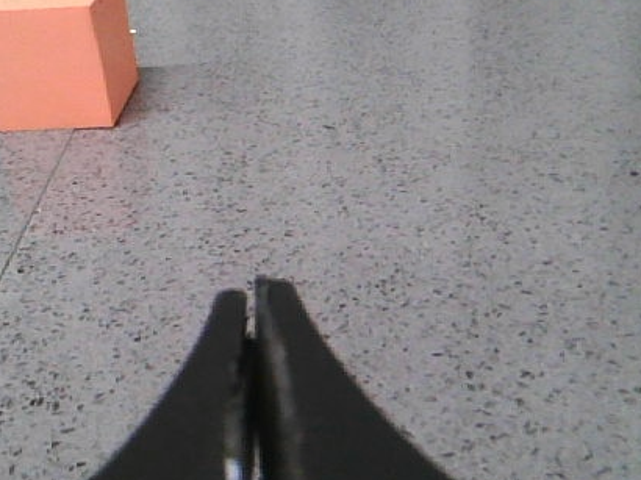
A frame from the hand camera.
Must the end effector translate rightward to align with the orange cube?
no

How much approach distance remains between the fingertips and the orange cube? Roughly is fine. Reply in plain English.
26 cm forward.

